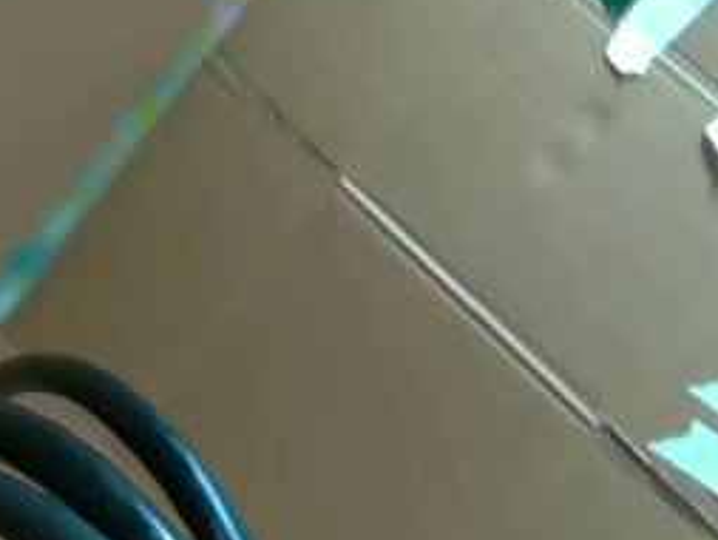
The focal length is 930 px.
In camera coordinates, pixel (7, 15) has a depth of 30.0 inches.
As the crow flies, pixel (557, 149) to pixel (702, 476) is 13.9 inches.
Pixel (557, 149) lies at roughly 37.4 inches from the camera.
